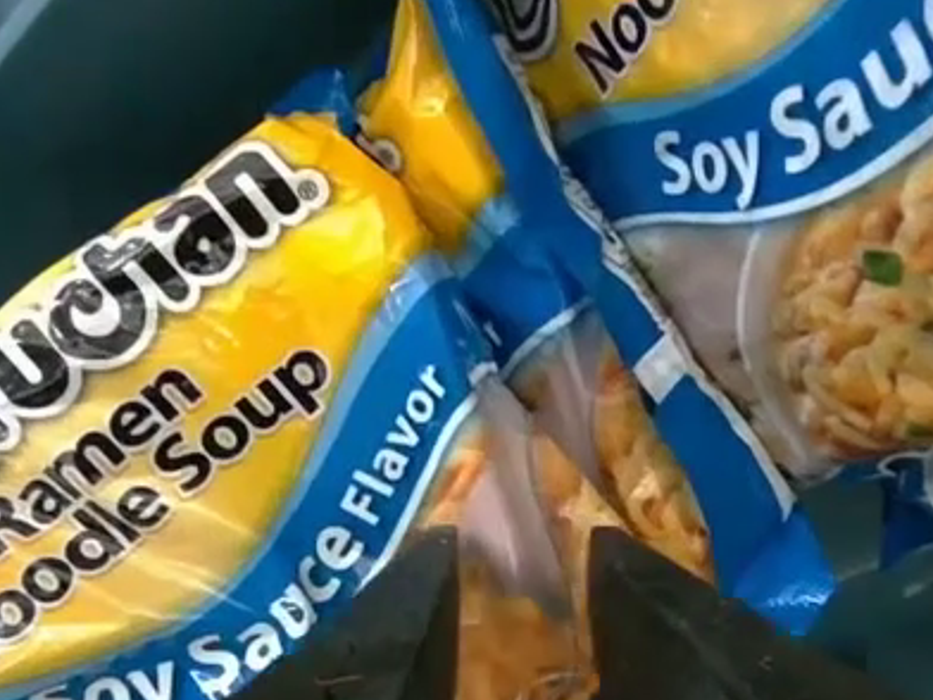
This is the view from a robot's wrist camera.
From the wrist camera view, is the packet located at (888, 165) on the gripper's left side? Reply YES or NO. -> NO
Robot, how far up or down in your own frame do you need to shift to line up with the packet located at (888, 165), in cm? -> 5.3 centimetres up
